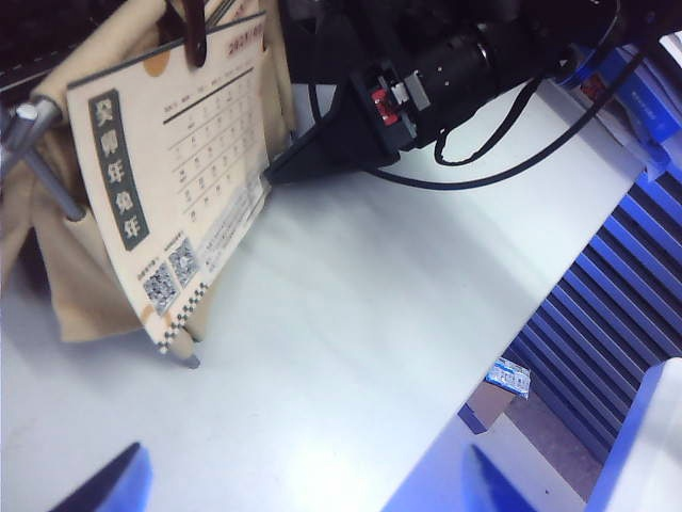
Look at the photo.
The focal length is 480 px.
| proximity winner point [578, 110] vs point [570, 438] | Point [578, 110] |
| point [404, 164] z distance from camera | 40.2 centimeters |
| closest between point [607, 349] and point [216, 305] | Point [216, 305] |
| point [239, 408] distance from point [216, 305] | 6.1 centimeters |
